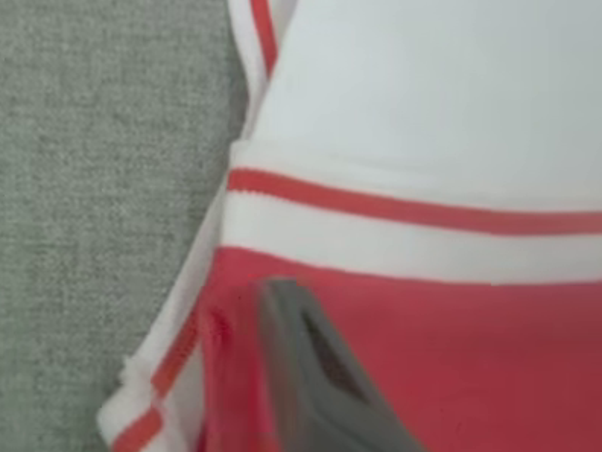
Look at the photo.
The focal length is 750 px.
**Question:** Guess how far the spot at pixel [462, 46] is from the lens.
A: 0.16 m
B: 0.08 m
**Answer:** A

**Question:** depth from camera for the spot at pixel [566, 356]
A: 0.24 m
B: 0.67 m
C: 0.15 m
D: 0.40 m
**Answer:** C

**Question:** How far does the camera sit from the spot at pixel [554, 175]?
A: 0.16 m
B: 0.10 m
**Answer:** A

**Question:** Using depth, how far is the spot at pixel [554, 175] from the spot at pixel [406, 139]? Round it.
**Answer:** 0.03 m

